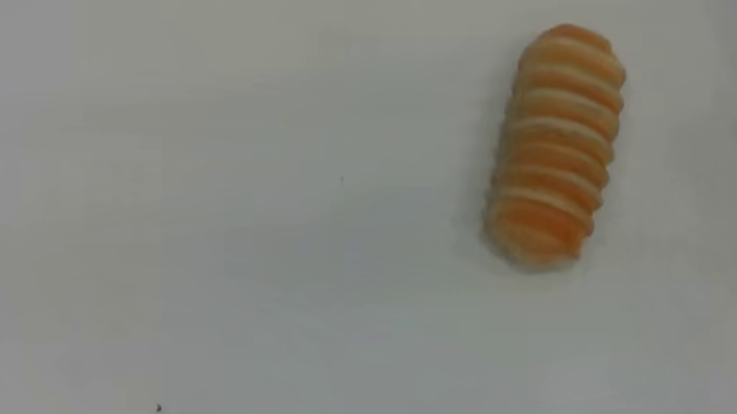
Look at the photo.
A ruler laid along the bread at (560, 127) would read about 145 millimetres.
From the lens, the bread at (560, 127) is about 481 millimetres away.
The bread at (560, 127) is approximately 63 millimetres in width.
